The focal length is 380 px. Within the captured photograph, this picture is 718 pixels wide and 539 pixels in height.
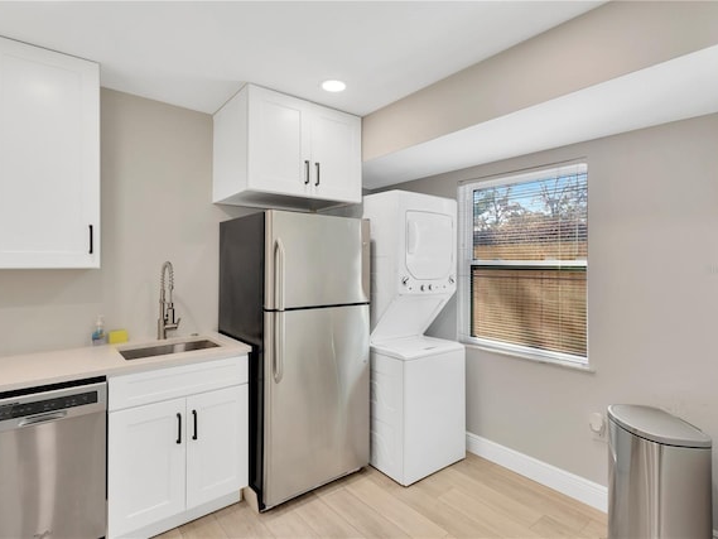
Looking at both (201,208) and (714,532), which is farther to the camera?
(201,208)

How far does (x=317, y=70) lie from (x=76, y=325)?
2047 mm

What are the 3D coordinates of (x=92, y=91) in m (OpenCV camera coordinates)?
(-1.42, -0.95, 1.98)

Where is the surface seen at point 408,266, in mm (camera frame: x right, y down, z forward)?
(338, -18, 2649)

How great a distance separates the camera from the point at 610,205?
2.29 m

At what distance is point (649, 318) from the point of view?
215 cm

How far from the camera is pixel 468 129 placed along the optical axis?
7.03 feet

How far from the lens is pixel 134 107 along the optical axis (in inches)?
94.8

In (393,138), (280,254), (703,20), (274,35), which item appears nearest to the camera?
(703,20)

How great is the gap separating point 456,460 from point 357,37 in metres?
2.77

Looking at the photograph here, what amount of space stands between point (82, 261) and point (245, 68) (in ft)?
4.49

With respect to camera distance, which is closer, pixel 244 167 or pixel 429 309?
pixel 244 167

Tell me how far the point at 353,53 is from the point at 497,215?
1588 millimetres

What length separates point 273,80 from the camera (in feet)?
7.34

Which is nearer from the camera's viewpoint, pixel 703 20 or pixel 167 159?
pixel 703 20

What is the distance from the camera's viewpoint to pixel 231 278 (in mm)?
2594

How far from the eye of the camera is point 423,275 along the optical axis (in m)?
2.72

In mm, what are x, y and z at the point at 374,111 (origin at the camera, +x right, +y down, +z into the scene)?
(104, -1126, 2718)

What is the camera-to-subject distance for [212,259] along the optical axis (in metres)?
2.75

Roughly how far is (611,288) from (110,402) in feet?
9.12

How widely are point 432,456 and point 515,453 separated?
606mm

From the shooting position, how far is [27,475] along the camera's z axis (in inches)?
63.4

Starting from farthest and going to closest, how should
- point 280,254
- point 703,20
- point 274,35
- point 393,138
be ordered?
1. point 393,138
2. point 280,254
3. point 274,35
4. point 703,20
